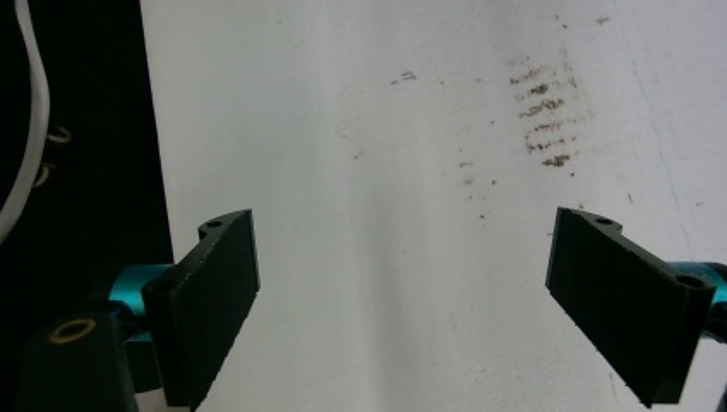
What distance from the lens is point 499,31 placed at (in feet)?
0.75

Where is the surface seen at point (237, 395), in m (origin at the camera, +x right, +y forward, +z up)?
(-0.073, 0.214, -0.110)

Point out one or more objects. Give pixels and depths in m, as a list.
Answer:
- white sheet (386, 213): 0.221 m

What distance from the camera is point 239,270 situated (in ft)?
0.30

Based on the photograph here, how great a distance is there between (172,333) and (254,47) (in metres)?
0.21

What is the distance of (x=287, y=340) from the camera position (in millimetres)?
217

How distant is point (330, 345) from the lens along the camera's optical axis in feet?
0.71

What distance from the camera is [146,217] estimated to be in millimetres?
314

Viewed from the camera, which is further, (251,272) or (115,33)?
(115,33)

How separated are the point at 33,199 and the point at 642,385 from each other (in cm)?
40.9

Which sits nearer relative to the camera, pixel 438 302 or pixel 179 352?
pixel 179 352

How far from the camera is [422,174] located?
0.22 meters

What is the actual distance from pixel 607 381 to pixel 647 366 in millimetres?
173

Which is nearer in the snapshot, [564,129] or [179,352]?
[179,352]

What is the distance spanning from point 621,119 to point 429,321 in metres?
0.17

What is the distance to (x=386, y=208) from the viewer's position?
22.2 centimetres

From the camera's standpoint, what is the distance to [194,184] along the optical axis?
9.02 inches

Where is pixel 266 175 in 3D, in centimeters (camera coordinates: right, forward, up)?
(-5.9, 22.7, 1.8)
